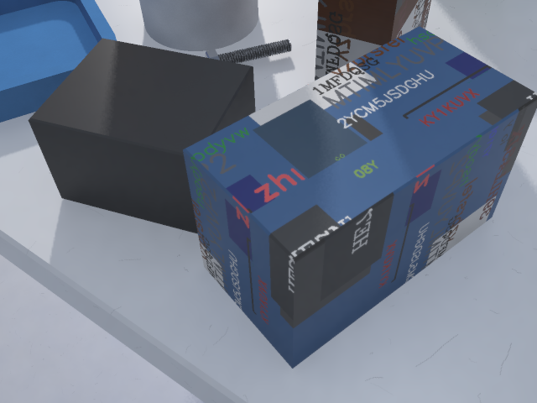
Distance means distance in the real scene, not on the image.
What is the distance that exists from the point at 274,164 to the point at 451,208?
0.260ft

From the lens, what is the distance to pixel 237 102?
0.264m

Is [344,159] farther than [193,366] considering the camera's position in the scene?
No

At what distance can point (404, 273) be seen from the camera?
0.245 meters

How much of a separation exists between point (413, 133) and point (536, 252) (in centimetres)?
9.9

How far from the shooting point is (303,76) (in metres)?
0.350

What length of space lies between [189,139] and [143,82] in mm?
45

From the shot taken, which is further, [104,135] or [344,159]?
[104,135]

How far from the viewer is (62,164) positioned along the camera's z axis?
26.8 centimetres

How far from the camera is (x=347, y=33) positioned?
0.303 metres

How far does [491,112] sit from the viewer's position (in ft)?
0.707

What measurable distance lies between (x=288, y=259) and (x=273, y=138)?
5.1cm

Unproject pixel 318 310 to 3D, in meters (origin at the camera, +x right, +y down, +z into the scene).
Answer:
(0.018, 0.038, 0.209)

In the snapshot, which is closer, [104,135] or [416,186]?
[416,186]

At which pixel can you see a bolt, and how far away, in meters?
[252,52], 0.352 meters

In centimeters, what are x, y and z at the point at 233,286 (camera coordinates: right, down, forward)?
(-1.4, 3.4, 23.9)

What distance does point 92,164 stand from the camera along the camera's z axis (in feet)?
0.854

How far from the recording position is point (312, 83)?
229mm
